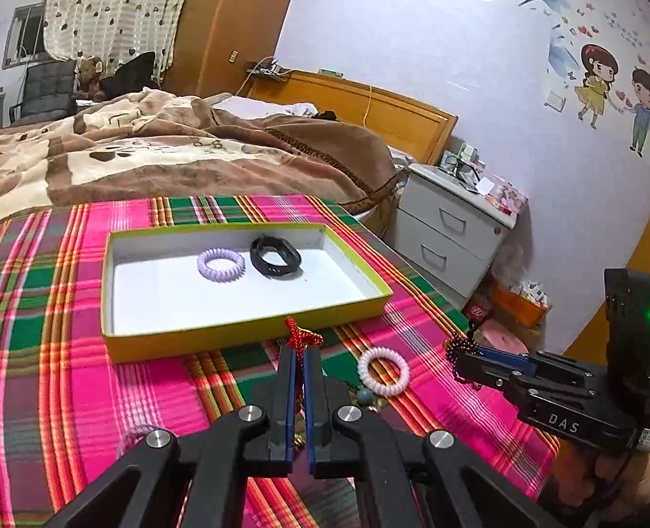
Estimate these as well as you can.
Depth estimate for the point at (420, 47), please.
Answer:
Approximately 1184 mm
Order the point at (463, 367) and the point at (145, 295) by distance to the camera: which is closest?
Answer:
The point at (463, 367)
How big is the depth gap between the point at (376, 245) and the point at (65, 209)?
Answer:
Approximately 181 mm
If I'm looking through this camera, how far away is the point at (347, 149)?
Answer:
Approximately 977 mm
